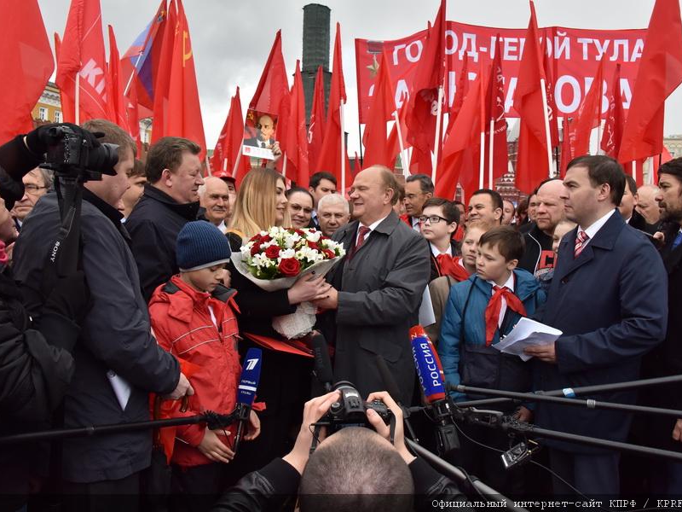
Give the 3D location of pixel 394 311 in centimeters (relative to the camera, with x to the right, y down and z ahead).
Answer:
(34, 35, 379)

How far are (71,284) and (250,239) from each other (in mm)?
1751

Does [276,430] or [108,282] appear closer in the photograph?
[108,282]

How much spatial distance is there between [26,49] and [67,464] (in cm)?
494

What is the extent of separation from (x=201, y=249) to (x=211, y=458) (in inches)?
44.1

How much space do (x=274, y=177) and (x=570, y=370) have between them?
8.52 ft

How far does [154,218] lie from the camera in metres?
3.61

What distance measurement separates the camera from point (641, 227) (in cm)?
543

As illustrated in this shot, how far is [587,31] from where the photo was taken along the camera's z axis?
12.1m

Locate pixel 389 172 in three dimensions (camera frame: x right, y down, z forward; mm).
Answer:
(353, -609, 4346)

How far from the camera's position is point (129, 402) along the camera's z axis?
105 inches

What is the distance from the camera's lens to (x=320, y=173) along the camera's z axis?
8061mm

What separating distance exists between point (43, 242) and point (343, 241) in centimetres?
240

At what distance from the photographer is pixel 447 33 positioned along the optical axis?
1150 centimetres

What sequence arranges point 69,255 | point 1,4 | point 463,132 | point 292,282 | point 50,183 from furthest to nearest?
point 463,132
point 1,4
point 50,183
point 292,282
point 69,255

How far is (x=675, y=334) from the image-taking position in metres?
3.68

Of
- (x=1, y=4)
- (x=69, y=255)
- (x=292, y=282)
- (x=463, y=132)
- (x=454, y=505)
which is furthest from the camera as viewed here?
(x=463, y=132)

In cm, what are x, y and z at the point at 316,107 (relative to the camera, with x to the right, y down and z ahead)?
(-49, -302, 1203)

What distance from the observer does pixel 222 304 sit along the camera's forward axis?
342cm

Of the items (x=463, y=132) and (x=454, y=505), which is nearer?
(x=454, y=505)

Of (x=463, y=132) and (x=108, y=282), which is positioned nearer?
(x=108, y=282)

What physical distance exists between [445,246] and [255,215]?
1.90 metres

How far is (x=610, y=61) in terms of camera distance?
12.3m
